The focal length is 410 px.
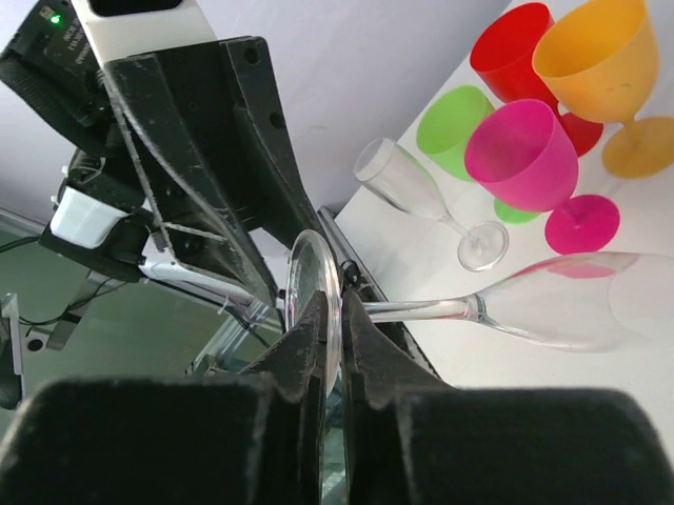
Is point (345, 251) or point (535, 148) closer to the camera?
point (535, 148)

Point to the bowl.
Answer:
(569, 300)

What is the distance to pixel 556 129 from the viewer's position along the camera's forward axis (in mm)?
321

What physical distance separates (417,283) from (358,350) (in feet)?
1.658

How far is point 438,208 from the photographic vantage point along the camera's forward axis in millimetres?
449

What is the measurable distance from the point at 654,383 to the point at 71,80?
477 millimetres

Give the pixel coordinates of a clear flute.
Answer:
(411, 184)

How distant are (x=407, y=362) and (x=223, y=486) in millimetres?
57

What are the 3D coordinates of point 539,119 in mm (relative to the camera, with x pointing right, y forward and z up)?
(178, 364, 119)

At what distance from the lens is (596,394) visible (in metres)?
0.034

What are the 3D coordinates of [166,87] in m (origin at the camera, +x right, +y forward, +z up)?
(-0.075, 0.177, 0.071)

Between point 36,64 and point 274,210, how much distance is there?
0.150 meters

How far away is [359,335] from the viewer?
102 millimetres

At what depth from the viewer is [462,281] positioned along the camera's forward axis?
53.0 centimetres

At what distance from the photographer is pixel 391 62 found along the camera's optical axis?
0.748 meters

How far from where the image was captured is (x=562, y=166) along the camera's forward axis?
13.18 inches

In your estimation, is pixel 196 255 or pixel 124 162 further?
pixel 124 162

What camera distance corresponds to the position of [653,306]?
365 mm

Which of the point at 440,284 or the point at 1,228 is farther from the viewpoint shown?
the point at 1,228
